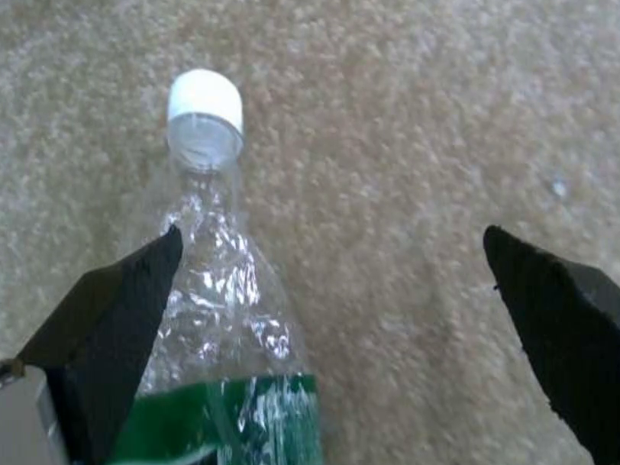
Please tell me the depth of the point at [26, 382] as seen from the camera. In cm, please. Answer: 6.5
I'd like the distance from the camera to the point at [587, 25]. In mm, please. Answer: 165
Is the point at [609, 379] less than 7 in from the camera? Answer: yes
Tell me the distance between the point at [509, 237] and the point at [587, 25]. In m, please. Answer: 0.110
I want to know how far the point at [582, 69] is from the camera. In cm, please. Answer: 15.9
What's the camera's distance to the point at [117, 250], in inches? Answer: 6.1
